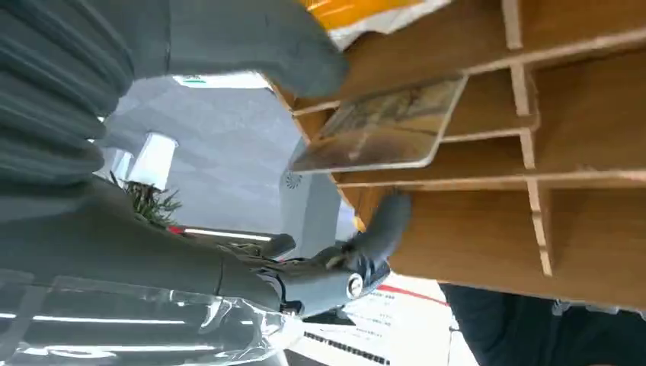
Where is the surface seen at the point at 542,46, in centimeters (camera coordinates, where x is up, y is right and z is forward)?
(4.3, 6.7, 10.1)

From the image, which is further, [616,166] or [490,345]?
[490,345]

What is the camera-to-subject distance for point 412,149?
95 millimetres

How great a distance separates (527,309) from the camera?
0.640 metres

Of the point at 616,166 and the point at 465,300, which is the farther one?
the point at 465,300

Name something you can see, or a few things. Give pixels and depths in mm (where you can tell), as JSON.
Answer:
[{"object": "divided wooden box", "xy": [580, 191], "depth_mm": 185}, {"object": "card", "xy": [385, 126]}]

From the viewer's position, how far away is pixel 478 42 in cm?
11.4

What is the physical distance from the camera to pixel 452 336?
5.222 metres

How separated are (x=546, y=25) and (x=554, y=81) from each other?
0.051m

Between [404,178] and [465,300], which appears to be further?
[465,300]

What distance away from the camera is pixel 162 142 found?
2.664m

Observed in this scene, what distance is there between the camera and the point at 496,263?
196mm

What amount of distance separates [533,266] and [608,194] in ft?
0.179

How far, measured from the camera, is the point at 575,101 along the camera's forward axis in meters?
0.134

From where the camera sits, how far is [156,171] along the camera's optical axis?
259.1cm

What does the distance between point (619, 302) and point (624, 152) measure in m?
0.088

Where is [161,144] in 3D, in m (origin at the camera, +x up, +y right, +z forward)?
(0.330, -1.313, 2.651)
